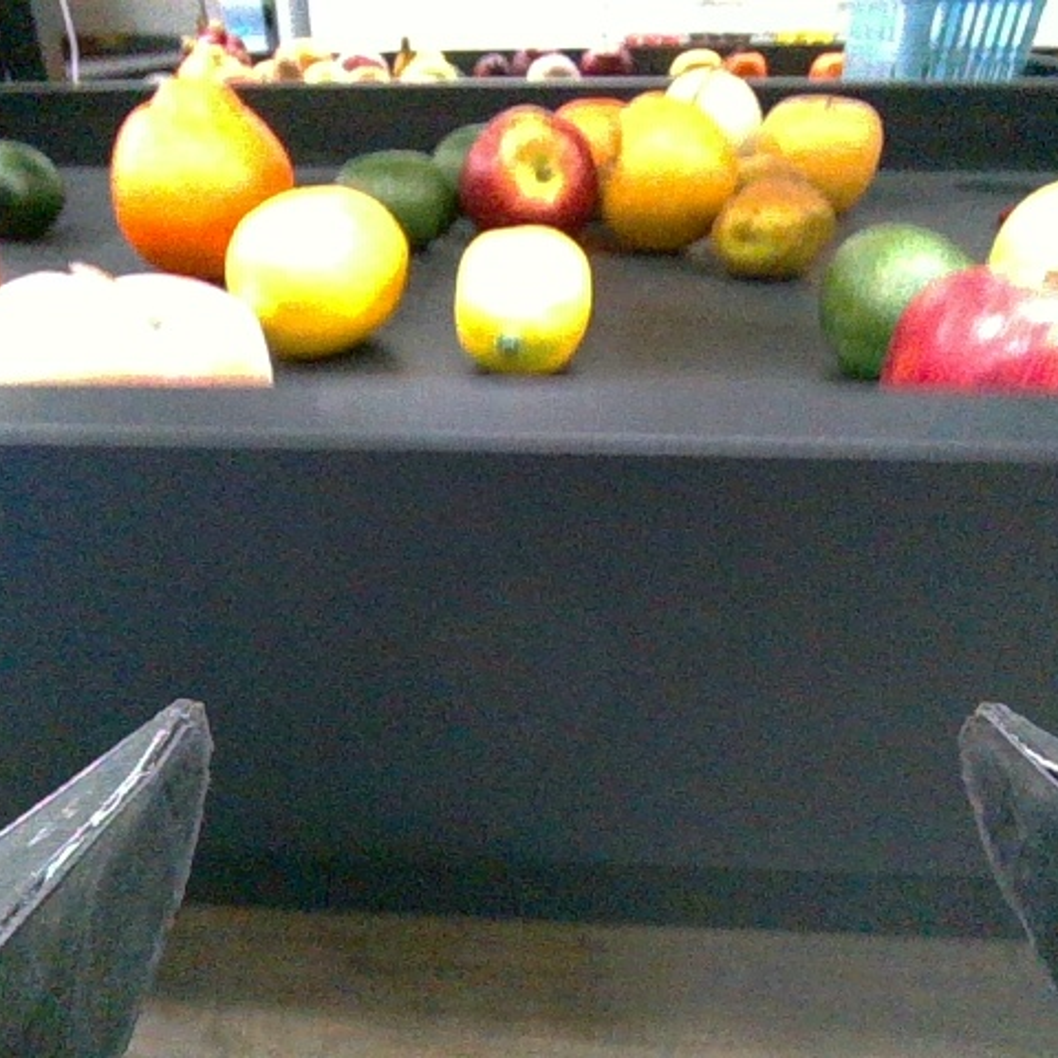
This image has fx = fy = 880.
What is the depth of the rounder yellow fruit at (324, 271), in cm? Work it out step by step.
Real size ≈ 7.2 cm
Edge pixels: (270, 198), (371, 335)
Apparent size = sqrt((371 - 270)^2 + (335 - 198)^2) = 170 px
Depth = focal length * real size / apparent size = 880 * 7.2 / 170 = 37.3 cm
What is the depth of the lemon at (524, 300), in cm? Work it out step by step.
Real size ≈ 5.7 cm
Edge pixels: (456, 295), (592, 305)
Apparent size = sqrt((592 - 456)^2 + (305 - 295)^2) = 136 px
Depth = focal length * real size / apparent size = 880 * 5.7 / 136 = 36.9 cm
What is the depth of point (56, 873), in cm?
7.0
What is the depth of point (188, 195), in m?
0.432
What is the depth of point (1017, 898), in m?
0.091
